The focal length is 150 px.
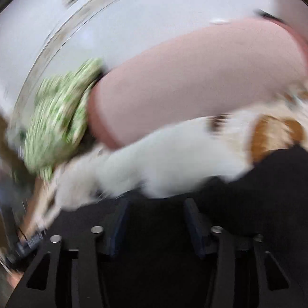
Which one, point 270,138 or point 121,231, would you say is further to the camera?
point 270,138

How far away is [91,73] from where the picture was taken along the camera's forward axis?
1.485 ft

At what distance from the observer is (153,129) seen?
0.368 metres

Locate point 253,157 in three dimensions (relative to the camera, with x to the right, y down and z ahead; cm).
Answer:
(15.3, 0.2, 18.5)

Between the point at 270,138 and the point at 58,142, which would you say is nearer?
the point at 270,138

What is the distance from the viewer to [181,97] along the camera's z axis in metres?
0.310

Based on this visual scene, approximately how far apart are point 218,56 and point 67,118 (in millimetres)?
425

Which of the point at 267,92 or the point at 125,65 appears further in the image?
the point at 125,65

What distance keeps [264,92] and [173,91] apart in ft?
0.735

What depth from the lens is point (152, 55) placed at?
0.322 meters

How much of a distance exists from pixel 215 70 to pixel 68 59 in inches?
26.04

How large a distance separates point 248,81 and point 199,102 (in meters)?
0.129

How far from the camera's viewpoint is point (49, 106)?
0.359 meters

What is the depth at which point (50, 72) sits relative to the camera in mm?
546

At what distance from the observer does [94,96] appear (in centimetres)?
41.3

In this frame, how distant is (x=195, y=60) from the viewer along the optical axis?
271 mm

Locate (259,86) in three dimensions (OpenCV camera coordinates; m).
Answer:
(0.241, -0.161, 0.244)
